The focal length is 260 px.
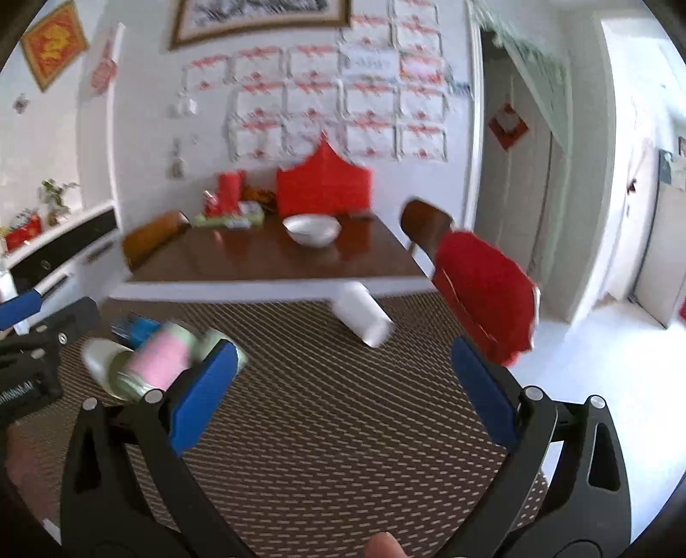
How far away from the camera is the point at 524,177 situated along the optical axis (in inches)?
68.65

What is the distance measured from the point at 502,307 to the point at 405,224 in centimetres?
74.0

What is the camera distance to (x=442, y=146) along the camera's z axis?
126.7cm

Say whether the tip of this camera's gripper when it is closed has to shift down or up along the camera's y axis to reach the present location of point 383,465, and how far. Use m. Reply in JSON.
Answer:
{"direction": "down", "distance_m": 0.185}

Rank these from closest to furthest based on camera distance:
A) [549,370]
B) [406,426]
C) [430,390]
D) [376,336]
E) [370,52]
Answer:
1. [406,426]
2. [430,390]
3. [376,336]
4. [370,52]
5. [549,370]

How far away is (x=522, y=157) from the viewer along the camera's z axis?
5.578 feet

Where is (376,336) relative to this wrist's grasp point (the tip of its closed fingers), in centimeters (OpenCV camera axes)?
(4.9, 7.5, 27.7)

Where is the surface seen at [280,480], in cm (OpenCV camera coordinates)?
(-7.0, 23.0, 20.8)

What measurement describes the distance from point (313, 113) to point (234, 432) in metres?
1.302

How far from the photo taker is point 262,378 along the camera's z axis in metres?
0.345

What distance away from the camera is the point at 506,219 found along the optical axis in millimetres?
2029

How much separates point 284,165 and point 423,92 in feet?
2.729

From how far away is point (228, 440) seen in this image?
9.67 inches

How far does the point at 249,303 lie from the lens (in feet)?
1.700

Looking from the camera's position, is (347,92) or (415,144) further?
(415,144)

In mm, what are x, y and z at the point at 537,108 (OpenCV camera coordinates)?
(1529, -1251, 1403)

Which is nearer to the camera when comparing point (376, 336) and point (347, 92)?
point (376, 336)

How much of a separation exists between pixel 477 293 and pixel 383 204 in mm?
875

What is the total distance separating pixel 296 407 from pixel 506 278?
50.2cm

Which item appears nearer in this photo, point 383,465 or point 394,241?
point 383,465

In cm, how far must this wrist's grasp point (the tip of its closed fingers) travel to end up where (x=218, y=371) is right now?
6.4

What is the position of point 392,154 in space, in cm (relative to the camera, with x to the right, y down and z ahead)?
(24.5, -57.3, 126.7)

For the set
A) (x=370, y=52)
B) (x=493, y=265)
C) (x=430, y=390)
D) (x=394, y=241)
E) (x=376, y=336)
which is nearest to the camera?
(x=430, y=390)

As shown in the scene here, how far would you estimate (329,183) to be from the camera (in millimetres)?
1097

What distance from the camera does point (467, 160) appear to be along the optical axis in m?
1.308

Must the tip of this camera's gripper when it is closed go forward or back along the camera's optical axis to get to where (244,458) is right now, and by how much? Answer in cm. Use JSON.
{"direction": "forward", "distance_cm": 9.8}

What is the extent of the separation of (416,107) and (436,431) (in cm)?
139.2
